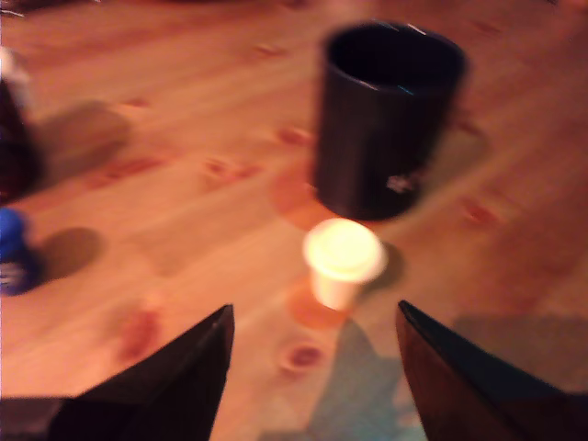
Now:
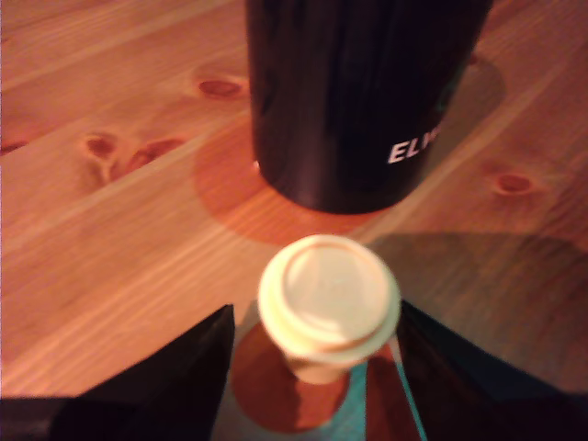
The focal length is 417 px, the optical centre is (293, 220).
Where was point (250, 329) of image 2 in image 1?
[296, 277]
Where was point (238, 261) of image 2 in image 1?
[292, 240]
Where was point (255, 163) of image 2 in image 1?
[310, 185]
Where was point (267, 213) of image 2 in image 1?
[313, 215]
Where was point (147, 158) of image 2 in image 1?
[241, 176]
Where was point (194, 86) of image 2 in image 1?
[274, 135]
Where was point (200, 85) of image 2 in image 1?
[278, 134]
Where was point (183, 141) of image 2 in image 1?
[265, 168]
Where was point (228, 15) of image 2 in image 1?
[299, 86]
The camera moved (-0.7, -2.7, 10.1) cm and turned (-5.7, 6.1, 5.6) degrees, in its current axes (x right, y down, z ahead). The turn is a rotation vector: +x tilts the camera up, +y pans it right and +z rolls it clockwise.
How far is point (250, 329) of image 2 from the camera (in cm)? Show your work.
Same point in image 1: (296, 277)
Lens distortion: small
Without the rotation = (296, 277) rotated by (5.7, -6.1, -5.6) degrees = (255, 237)
Shift in y = 237 - 329 = -92 px
Pixels from centre = 237 - 220 = 17 px
Depth = (focal length * move down - pixels from centre * move ahead) / shift = (417 * (-2.7) - 17 * 10.1) / (-92) = (-1125.9 - 171.7) / (-92) = -1297.6 / (-92) = 14.1 cm
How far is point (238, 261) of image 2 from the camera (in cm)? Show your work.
Same point in image 1: (292, 240)
Lens distortion: small
Without the rotation = (292, 240) rotated by (5.7, -6.1, -5.6) degrees = (247, 201)
Shift in y = 201 - 261 = -60 px
Pixels from centre = 201 - 220 = -19 px
Depth = (focal length * move down - pixels from centre * move ahead) / shift = (417 * (-2.7) - (-19) * 10.1) / (-60) = (-1125.9 - (-191.9)) / (-60) = -934 / (-60) = 15.6 cm
